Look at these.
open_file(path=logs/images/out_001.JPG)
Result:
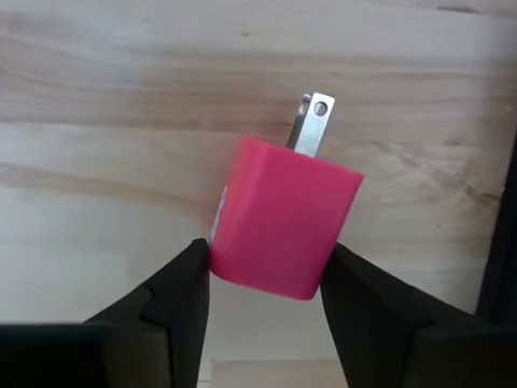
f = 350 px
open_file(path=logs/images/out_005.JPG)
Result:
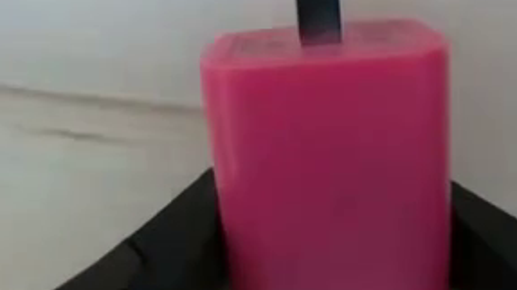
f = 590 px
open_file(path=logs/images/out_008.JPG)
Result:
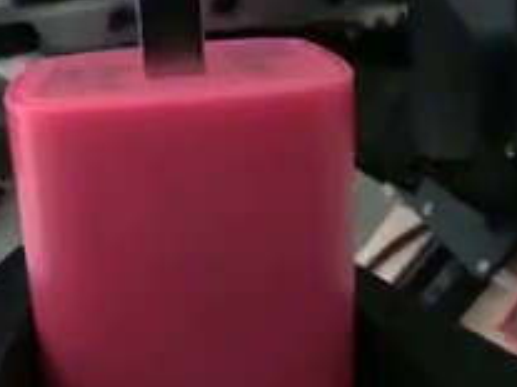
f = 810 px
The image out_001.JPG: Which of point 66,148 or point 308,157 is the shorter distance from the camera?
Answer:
point 308,157
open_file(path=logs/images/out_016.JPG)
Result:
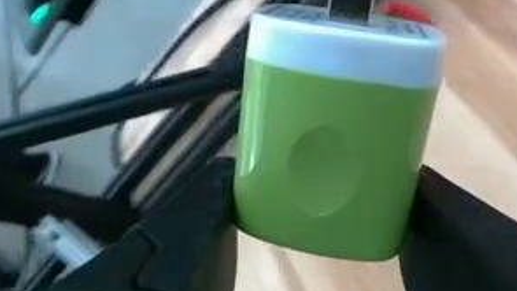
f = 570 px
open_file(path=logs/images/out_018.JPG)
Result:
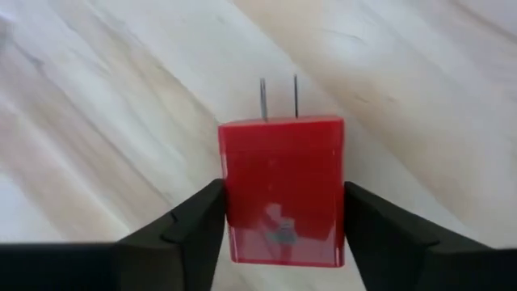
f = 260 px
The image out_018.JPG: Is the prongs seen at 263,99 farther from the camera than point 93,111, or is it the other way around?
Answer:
point 93,111
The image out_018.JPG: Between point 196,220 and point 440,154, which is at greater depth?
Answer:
point 440,154
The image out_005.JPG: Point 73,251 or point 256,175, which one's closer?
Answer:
point 256,175
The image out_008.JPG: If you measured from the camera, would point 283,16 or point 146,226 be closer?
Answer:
point 146,226
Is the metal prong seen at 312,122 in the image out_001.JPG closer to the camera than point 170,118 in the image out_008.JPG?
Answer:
no
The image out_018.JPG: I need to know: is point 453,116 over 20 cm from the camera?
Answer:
no
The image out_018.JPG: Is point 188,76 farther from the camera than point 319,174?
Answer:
yes
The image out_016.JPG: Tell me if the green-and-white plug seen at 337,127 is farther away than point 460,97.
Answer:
no
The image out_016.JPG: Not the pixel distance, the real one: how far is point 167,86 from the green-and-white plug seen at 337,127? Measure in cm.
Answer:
40.7 cm
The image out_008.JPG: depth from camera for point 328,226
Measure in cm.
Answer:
7.9 cm
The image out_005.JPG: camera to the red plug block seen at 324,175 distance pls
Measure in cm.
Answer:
7.8 cm
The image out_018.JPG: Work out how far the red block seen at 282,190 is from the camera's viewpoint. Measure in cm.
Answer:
9.3 cm
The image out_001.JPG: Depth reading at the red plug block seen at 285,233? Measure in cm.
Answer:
9.4 cm
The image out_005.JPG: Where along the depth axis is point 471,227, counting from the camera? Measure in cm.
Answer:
8.1 cm
